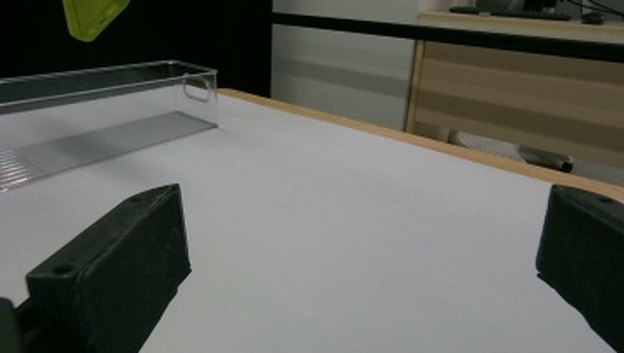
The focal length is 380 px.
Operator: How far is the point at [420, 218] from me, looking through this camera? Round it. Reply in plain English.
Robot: Its depth is about 31 cm.
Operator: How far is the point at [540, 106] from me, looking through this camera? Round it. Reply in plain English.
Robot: 125 cm, roughly.
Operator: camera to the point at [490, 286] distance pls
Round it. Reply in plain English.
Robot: The camera is 24 cm from the point at [490, 286].
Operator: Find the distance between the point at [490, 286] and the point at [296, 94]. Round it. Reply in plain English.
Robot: I'd say 169 cm.
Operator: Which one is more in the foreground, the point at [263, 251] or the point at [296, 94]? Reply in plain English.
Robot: The point at [263, 251].
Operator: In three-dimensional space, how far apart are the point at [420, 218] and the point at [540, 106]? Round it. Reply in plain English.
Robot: It comes to 120 cm.
